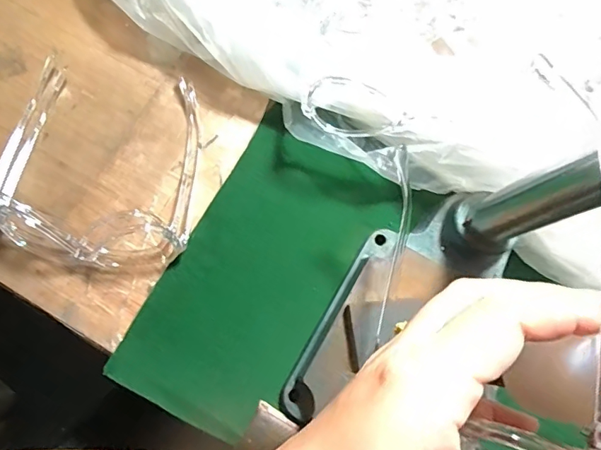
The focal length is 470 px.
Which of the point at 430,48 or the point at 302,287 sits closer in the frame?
the point at 302,287

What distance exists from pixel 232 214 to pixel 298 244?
0.055m

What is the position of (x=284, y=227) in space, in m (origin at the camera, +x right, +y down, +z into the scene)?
(-0.013, 0.002, 0.363)

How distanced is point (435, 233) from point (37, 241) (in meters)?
0.290

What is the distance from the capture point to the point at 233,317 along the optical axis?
344 millimetres

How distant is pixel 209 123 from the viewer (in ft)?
1.219

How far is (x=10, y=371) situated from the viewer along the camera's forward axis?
32.73 inches

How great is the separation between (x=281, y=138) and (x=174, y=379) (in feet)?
0.639

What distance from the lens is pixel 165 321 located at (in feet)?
1.090

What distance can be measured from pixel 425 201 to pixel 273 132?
4.96 inches

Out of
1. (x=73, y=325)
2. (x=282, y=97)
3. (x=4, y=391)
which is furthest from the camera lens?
(x=4, y=391)

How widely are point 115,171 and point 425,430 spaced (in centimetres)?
30.1

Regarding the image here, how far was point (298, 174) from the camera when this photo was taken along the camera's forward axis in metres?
0.370

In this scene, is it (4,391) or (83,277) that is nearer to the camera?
(83,277)

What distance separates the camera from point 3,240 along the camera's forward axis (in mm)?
333

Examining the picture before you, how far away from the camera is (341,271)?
0.356m

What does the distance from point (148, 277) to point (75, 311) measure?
58 mm

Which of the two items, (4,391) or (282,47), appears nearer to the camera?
(282,47)

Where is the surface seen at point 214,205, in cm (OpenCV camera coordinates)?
(-6.7, -1.6, 35.8)

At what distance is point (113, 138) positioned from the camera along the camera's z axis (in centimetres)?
36.4

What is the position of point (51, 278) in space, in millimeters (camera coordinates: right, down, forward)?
(-183, 40, 332)

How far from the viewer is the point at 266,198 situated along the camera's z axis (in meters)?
0.364

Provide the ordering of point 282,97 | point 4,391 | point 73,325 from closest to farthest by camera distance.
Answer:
point 73,325 → point 282,97 → point 4,391
